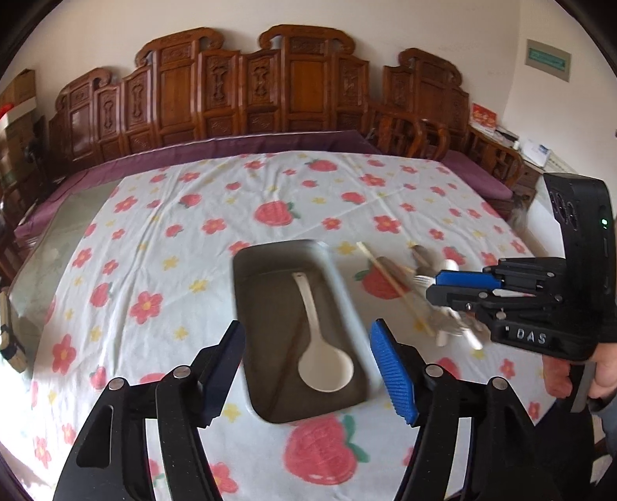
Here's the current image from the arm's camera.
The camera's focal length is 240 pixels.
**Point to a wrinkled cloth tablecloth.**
(184,216)

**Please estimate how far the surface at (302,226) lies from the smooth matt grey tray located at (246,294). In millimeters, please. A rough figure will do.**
167 millimeters

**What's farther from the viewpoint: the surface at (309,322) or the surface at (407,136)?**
the surface at (407,136)

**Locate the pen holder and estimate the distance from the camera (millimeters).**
not in frame

